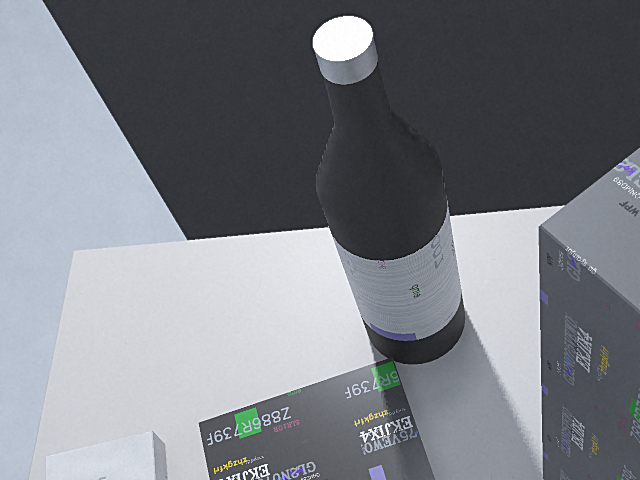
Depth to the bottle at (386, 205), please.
The bottle at (386, 205) is at a depth of 52.5 centimetres.
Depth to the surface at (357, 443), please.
The surface at (357, 443) is at a depth of 65.3 centimetres.
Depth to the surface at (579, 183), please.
The surface at (579, 183) is at a depth of 102.7 centimetres.
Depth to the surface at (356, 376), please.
The surface at (356, 376) is at a depth of 68.1 centimetres.
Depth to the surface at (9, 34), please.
The surface at (9, 34) is at a depth of 229.7 centimetres.
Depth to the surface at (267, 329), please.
The surface at (267, 329) is at a depth of 72.8 centimetres.
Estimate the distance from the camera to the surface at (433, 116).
Relative to the camera, the surface at (433, 116) sits at a depth of 93.8 centimetres.
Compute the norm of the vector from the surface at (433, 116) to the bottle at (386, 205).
In the real scene, the surface at (433, 116) and the bottle at (386, 205) are separated by 43.3 centimetres, point to point.
